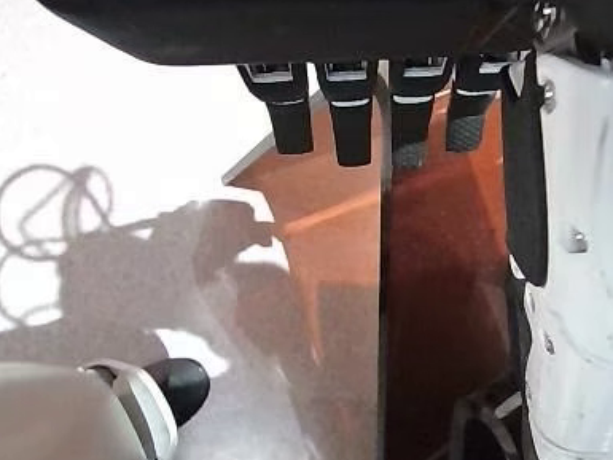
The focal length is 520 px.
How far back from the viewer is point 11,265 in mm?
493

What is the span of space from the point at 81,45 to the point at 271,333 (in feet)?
1.170

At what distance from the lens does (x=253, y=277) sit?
1.794 ft

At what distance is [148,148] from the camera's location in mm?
551

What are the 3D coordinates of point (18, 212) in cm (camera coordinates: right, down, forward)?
(-25.5, -1.7, 50.4)

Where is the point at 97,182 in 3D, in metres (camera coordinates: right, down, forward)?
(-0.199, -0.048, 0.529)

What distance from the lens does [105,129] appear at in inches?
21.41

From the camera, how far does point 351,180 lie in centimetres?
59.9

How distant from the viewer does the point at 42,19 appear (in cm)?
55.3

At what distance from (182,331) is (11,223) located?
17.7cm

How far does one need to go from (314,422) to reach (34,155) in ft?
1.215

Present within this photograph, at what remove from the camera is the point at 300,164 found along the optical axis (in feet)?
1.936

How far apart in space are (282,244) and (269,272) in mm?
33

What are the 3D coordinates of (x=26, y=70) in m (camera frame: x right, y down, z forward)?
(-0.270, -0.157, 0.536)

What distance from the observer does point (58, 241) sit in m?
0.507

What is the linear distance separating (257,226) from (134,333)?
0.152 meters

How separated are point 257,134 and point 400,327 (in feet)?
1.120

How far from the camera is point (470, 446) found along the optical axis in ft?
0.881
